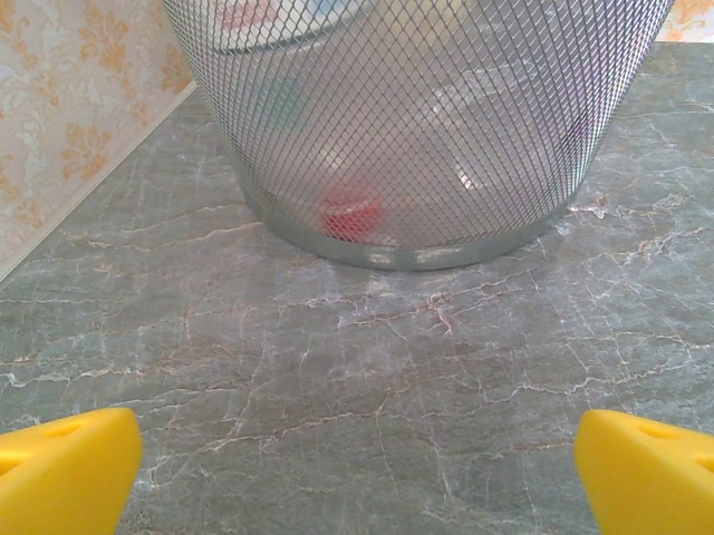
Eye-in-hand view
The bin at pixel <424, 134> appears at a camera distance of 15.4 cm.
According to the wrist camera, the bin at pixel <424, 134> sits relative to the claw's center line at 4.7 cm up.
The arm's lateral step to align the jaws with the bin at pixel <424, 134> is 2.3 cm right.
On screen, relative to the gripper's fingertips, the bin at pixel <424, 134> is higher.
